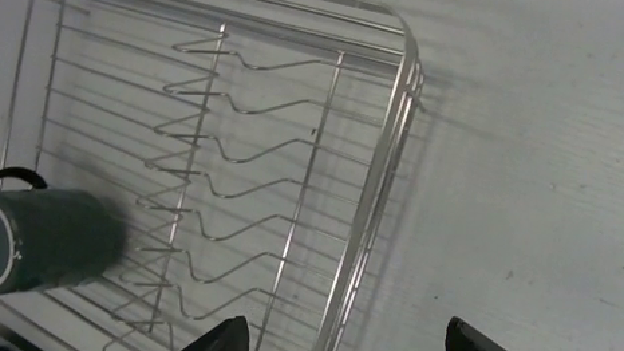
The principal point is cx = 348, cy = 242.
Operator: How is the dark mug positioned relative to the gripper's fingertips? Answer with x, y, z in centimetres, where the camera axes are x right, y up, z backward.
Robot: -24.4, 2.2, -26.5
